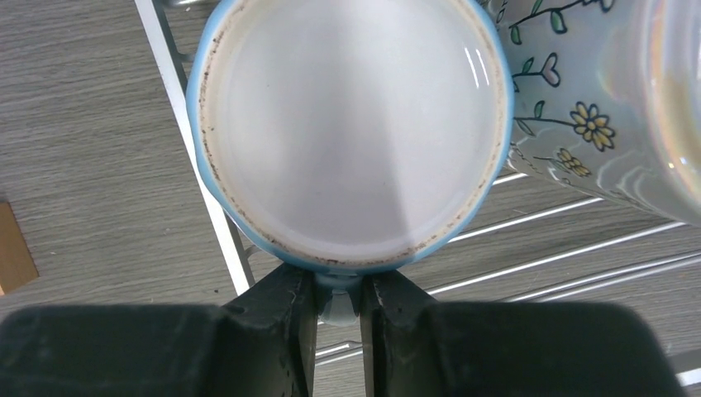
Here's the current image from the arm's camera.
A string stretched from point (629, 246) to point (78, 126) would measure 35.1 cm.
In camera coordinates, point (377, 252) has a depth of 9.3 cm.
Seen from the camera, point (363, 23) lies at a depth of 8.2 cm.
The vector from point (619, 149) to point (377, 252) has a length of 5.7 cm.
